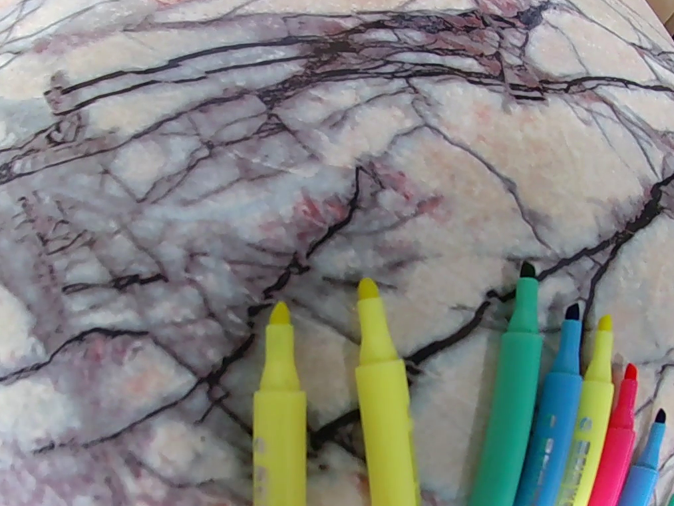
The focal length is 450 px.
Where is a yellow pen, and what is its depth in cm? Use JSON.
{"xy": [279, 414], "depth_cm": 11.9}
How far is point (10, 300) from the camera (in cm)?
14.1
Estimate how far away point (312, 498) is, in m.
0.127
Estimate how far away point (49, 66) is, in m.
0.167
